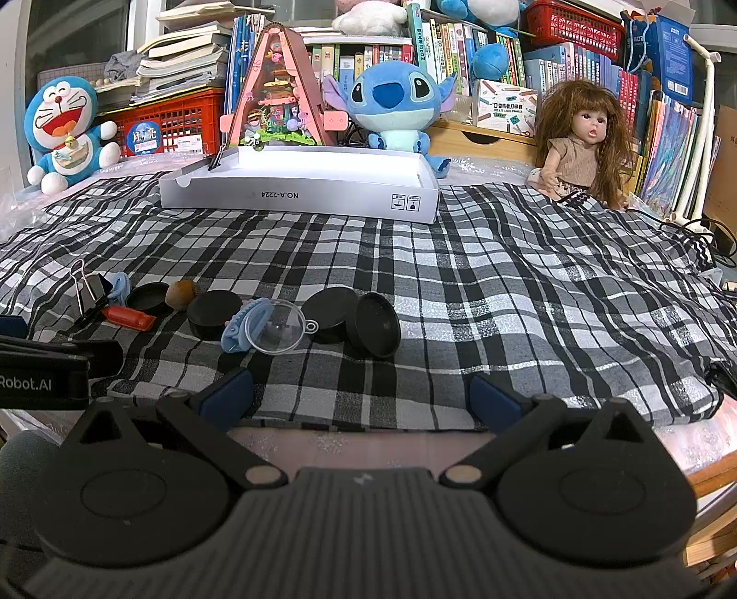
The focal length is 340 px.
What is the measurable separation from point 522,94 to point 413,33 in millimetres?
234

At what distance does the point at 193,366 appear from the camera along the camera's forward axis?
15.2 cm

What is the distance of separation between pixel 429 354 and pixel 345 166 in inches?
15.18

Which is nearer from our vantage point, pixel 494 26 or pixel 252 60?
pixel 252 60

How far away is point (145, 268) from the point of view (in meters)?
0.223

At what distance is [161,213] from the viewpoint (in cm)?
30.7

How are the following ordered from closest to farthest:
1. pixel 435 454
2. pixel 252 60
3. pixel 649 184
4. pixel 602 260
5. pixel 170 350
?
1. pixel 435 454
2. pixel 170 350
3. pixel 602 260
4. pixel 252 60
5. pixel 649 184

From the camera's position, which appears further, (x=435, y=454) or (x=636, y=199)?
(x=636, y=199)

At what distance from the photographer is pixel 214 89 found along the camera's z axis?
20.28 inches

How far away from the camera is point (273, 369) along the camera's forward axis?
0.513 feet

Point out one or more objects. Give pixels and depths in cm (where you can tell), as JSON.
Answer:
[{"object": "blue hair clip", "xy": [240, 325], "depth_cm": 16.3}, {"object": "clear half-dome", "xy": [275, 333]}]

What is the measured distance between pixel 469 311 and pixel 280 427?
0.134 metres

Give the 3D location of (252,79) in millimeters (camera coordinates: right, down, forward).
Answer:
(-174, -334, 439)

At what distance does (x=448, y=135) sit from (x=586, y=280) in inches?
16.48

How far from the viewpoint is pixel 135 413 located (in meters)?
0.071

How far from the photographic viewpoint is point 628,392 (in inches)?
5.49

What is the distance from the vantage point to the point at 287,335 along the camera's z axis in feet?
0.543

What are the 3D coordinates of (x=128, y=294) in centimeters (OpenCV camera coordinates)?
(-15.8, 0.0, 19.1)
